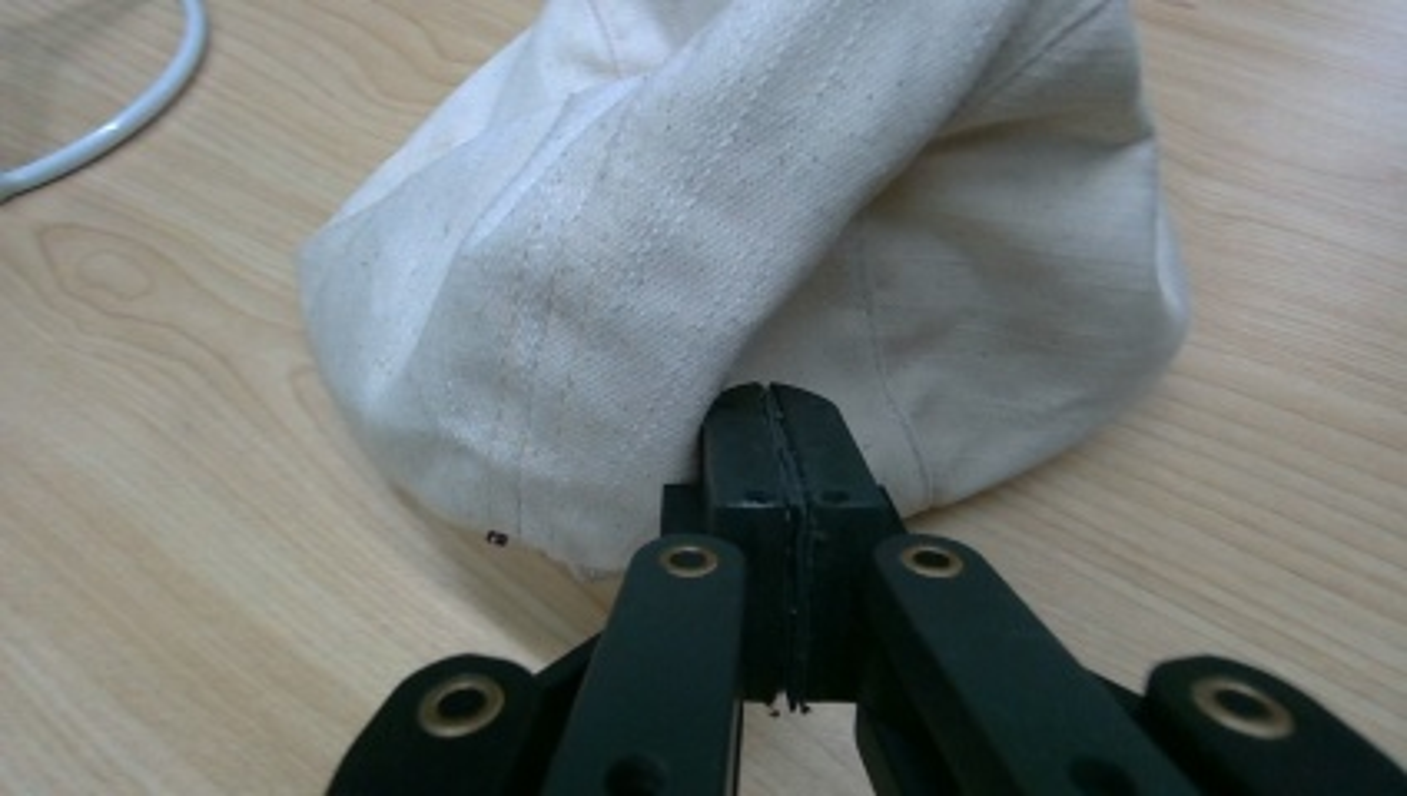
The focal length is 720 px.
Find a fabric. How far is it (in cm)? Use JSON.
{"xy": [814, 194], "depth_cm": 9.0}
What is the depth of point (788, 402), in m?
0.11
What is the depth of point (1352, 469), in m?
0.16
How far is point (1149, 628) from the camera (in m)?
0.15
